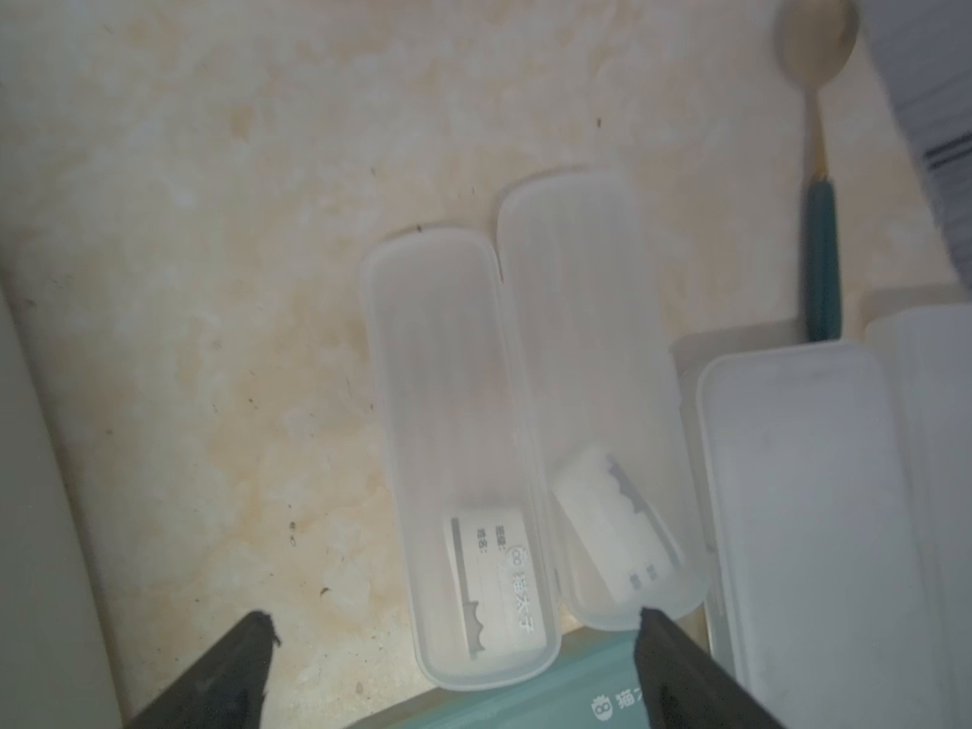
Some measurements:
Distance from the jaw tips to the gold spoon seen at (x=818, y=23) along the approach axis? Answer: 23.7 cm
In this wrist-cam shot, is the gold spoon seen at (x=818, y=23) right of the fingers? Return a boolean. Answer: True
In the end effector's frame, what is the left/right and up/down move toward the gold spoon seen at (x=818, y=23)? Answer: 20.6 cm to the right, 15.6 cm up
